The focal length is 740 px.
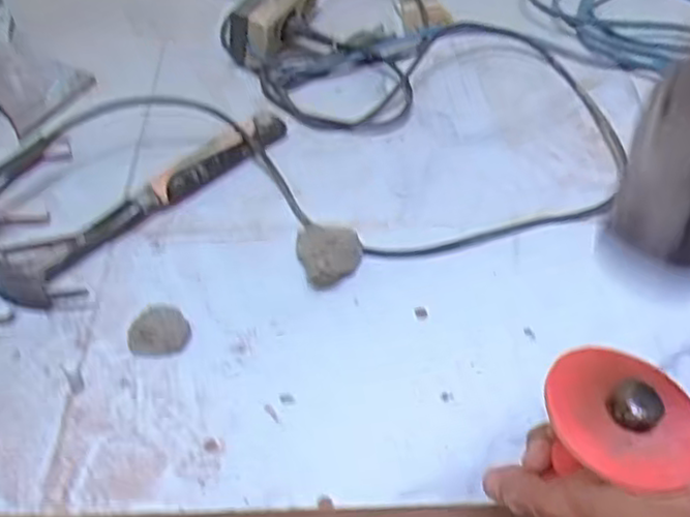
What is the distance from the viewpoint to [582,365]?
0.356 meters

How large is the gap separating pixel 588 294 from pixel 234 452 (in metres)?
0.302

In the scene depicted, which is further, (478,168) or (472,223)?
(478,168)

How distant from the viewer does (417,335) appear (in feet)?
1.860

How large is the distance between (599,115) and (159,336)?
476 mm

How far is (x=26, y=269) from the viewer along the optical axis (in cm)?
59.2

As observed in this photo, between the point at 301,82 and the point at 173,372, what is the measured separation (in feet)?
1.168

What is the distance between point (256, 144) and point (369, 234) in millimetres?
145

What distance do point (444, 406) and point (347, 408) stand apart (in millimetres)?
69

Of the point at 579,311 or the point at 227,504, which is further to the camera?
the point at 579,311

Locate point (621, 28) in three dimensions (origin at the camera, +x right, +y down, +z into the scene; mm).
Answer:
(314, -262, 839)

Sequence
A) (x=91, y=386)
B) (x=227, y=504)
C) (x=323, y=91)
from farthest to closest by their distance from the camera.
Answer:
(x=323, y=91), (x=91, y=386), (x=227, y=504)

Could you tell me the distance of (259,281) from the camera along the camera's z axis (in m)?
0.603

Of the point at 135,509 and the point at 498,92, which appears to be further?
the point at 498,92

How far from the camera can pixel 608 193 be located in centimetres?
66.2

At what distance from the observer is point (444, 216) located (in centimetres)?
64.4

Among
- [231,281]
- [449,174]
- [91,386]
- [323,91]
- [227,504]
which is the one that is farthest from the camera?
[323,91]

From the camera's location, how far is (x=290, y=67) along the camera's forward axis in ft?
2.536

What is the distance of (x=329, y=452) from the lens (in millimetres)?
501

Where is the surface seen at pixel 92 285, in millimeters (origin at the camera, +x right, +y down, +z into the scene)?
(-198, 22, 586)

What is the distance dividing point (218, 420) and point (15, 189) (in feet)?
1.006

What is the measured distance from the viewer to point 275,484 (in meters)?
0.483

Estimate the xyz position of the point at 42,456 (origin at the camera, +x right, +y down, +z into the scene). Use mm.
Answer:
(-203, 133, 502)
